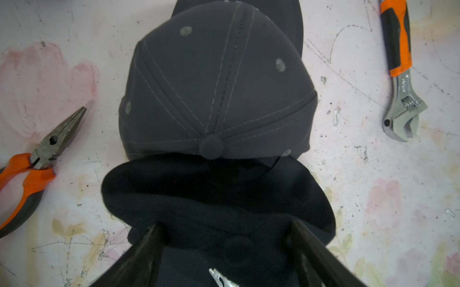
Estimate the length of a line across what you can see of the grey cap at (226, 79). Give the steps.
Physical span: about 12.2 cm
Opposite edges: (127, 80), (310, 79)
Apparent span = sqrt((310 - 127)^2 + (80 - 79)^2) = 183 px
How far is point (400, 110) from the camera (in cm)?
20.8
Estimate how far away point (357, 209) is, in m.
0.219
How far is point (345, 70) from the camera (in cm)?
21.4
